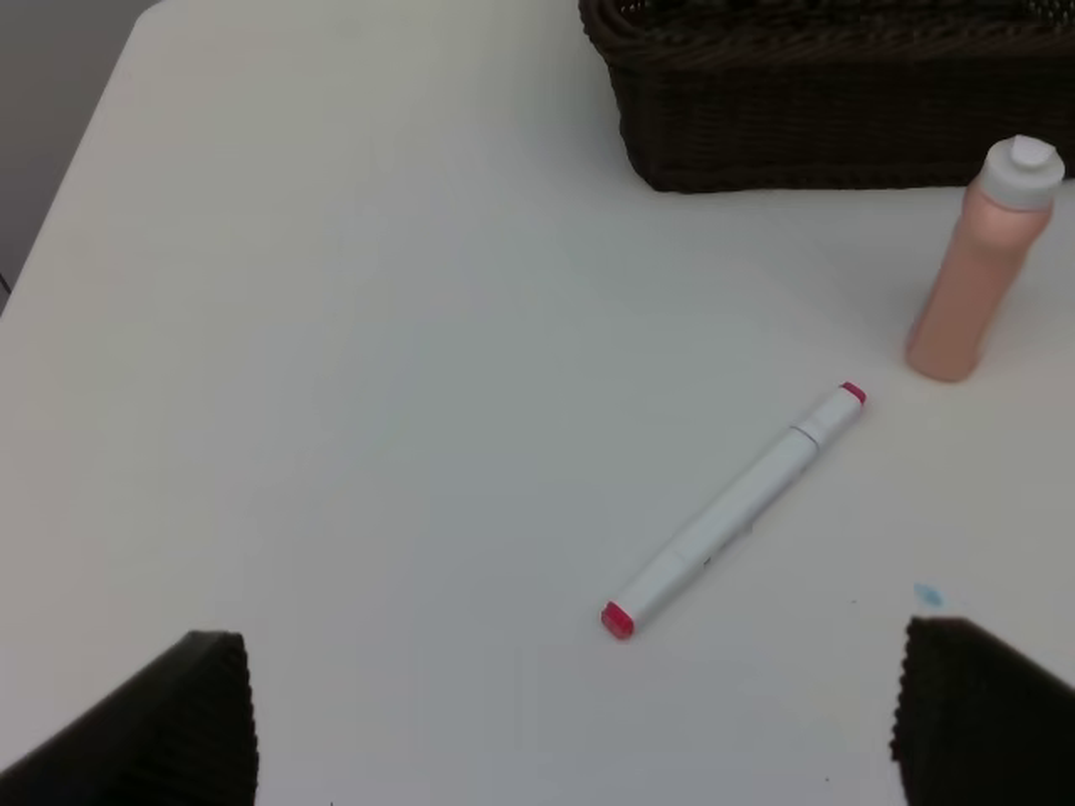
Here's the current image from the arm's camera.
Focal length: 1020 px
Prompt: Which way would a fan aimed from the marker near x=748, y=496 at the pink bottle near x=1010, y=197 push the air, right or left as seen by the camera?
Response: right

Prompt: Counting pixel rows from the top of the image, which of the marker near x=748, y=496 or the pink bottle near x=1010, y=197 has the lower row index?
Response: the pink bottle

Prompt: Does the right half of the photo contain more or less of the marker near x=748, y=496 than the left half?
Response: more

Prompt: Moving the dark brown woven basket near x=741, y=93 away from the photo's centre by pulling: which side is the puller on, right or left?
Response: right

